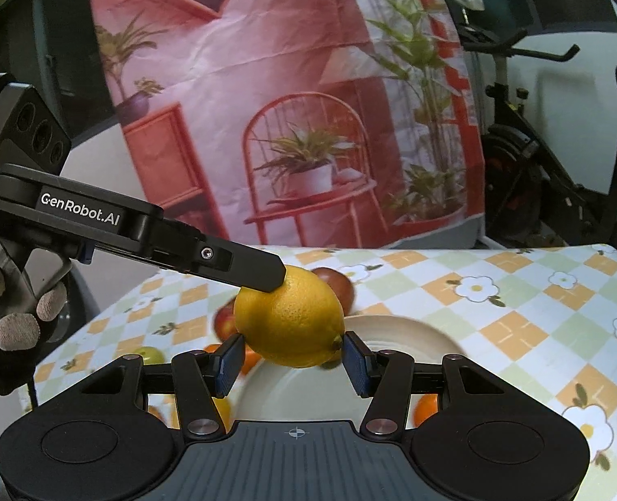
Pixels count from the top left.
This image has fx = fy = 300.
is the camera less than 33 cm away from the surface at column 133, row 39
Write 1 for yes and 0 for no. 0
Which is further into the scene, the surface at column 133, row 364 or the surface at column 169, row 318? The surface at column 169, row 318
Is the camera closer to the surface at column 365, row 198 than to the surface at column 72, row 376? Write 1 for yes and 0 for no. 0
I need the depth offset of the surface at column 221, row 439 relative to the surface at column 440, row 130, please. -92.8 cm
